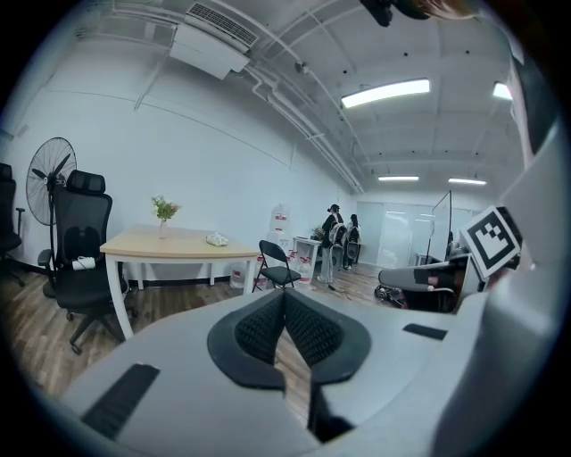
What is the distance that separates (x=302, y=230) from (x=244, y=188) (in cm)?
156.8

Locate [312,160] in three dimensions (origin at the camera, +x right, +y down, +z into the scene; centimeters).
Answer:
(68.8, -156.2, 299.6)

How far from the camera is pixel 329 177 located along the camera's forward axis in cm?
363.4

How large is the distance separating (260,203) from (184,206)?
1.11 metres

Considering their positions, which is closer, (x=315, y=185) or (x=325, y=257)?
(x=325, y=257)

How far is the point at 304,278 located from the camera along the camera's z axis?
6.147 feet

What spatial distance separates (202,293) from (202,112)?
228.9 centimetres

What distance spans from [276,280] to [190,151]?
1792 millimetres

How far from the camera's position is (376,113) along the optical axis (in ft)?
6.75

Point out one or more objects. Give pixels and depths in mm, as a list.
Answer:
- pack [216,238]: 941 mm

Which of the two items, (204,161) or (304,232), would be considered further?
(304,232)

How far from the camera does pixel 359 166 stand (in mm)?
3821

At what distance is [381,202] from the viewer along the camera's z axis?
4254 mm

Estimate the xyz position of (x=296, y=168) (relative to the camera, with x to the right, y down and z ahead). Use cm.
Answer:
(26.1, -117.5, 262.8)

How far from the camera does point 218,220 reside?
1657 millimetres

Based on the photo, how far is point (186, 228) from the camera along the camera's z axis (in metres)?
1.36

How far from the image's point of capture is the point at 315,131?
206.2cm
